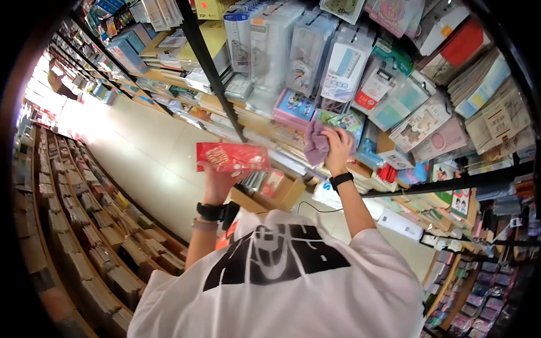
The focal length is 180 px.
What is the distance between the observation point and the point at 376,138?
0.57 m

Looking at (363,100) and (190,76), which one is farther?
(190,76)

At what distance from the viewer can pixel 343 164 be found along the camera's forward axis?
0.46 metres

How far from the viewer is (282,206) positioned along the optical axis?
3.860 feet

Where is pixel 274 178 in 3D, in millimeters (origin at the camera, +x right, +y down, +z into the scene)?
(27, 71, 1264)

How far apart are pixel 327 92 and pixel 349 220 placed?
340mm

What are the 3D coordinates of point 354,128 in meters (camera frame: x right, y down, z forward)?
(0.306, -0.155, 0.586)

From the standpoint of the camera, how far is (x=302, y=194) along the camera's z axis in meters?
1.33

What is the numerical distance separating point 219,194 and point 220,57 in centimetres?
49.6

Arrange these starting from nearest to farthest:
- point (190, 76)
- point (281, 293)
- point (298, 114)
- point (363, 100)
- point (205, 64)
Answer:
point (281, 293), point (363, 100), point (205, 64), point (298, 114), point (190, 76)

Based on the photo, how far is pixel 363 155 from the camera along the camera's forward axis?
570 millimetres

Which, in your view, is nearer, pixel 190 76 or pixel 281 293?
pixel 281 293

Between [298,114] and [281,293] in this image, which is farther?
[298,114]

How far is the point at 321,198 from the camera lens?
47.44 inches

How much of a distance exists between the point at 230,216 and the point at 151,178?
4.945ft

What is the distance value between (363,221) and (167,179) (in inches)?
62.81

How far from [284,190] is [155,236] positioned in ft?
3.61

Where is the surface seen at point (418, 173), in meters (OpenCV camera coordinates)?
(0.549, 0.008, 0.486)

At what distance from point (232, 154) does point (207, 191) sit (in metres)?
0.11

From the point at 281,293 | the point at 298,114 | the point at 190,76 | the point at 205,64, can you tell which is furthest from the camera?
the point at 190,76

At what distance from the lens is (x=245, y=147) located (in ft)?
1.50

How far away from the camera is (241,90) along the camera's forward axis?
24.40 inches

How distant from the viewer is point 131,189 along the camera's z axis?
1494mm
